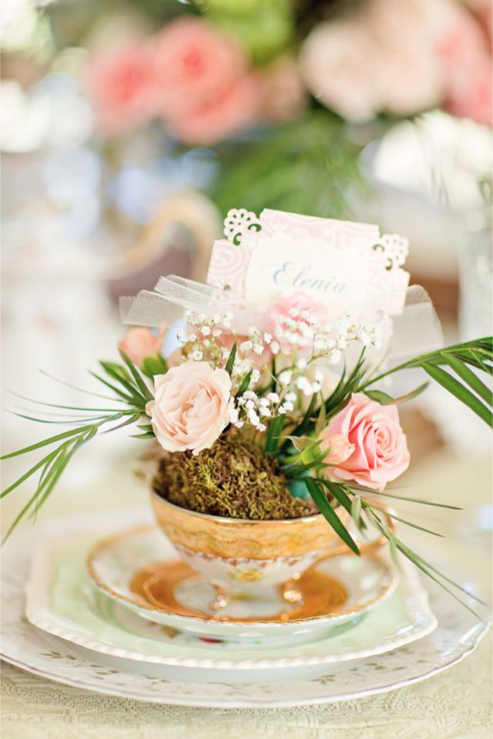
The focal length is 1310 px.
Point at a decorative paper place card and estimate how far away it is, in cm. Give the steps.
Location: (310, 263)
Edge pixels: (213, 249), (407, 277)
Apparent size = √((407 - 213)² + (277 - 249)²) = 196 px
Real size ≈ 8.8 cm
Distance = focal length · real size / apparent size = 1310 · 8.8 / 196 = 58.8 cm
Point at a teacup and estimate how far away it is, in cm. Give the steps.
Location: (249, 550)
Edge pixels: (168, 538), (380, 545)
Apparent size = √((380 - 168)² + (545 - 538)²) = 212 px
Real size ≈ 9.5 cm
Distance = focal length · real size / apparent size = 1310 · 9.5 / 212 = 58.7 cm
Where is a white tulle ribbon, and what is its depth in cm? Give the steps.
Location: (247, 316)
Edge pixels: (120, 300), (439, 328)
Apparent size = √((439 - 120)² + (328 - 300)²) = 320 px
Real size ≈ 14.2 cm
Distance = focal length · real size / apparent size = 1310 · 14.2 / 320 = 58.1 cm
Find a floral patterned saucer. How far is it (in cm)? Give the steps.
Location: (242, 618)
Edge pixels: (89, 574), (380, 602)
Apparent size = √((380 - 89)² + (602 - 574)²) = 292 px
Real size ≈ 13.7 cm
Distance = focal length · real size / apparent size = 1310 · 13.7 / 292 = 61.5 cm
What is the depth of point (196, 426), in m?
0.539
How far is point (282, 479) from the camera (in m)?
0.574
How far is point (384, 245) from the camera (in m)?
0.587
